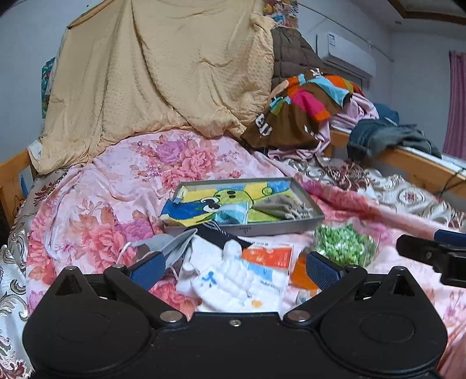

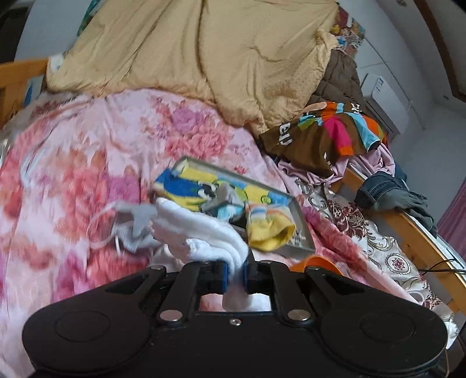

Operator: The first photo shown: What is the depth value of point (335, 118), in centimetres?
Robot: 75.7 cm
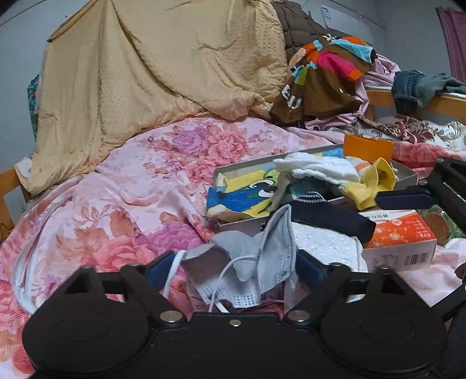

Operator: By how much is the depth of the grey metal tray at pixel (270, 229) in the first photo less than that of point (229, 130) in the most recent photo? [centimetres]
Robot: 25.3 cm
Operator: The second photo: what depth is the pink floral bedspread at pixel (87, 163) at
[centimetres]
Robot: 31.5 cm
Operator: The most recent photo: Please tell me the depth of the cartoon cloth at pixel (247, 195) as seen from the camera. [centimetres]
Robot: 41.7 cm
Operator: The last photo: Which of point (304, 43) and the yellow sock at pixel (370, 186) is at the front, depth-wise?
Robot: the yellow sock at pixel (370, 186)
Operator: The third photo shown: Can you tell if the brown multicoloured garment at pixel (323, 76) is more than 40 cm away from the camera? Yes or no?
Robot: yes
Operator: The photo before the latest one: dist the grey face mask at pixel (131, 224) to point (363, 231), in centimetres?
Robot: 56.3 cm
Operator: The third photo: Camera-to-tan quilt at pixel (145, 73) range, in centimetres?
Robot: 76.9 cm
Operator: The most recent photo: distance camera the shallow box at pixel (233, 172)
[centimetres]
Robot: 50.4 cm
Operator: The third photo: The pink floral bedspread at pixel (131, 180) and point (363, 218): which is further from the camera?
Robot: the pink floral bedspread at pixel (131, 180)
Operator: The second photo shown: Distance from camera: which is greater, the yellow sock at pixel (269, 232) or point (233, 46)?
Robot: point (233, 46)
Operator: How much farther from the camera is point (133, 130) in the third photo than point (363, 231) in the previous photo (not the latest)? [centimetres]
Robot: 11.7 cm
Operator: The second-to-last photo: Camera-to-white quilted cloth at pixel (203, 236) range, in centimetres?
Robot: 12.2 cm
